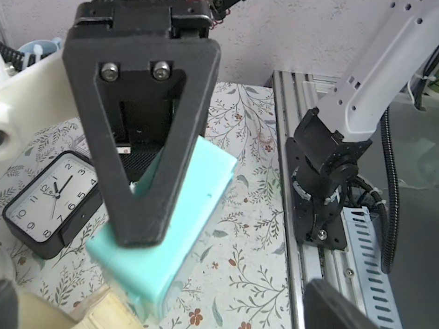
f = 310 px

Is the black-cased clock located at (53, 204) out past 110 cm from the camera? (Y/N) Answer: N
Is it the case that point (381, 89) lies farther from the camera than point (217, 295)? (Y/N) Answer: N
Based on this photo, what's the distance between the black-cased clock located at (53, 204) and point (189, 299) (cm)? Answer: 23.8 cm
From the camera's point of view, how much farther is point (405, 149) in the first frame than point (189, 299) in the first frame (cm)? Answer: 21.5 cm
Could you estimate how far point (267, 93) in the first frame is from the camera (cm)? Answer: 71.0 cm
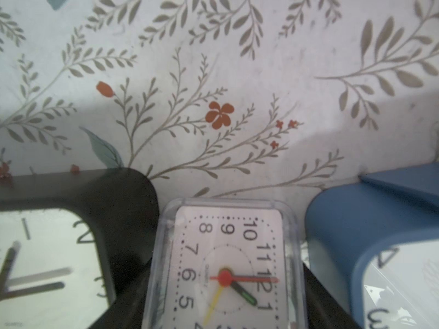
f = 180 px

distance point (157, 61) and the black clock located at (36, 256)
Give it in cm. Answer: 10.5 cm
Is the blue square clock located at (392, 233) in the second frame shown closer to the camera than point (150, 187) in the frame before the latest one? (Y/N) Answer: Y
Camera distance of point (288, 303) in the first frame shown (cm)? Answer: 45.9 cm
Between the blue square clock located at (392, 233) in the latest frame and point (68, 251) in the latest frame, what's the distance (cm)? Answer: 13.2 cm
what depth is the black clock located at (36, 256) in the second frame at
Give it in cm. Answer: 9.0 cm
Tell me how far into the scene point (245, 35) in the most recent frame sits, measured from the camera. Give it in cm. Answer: 9.0 cm
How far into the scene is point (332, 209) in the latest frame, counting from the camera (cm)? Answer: 8.5 cm
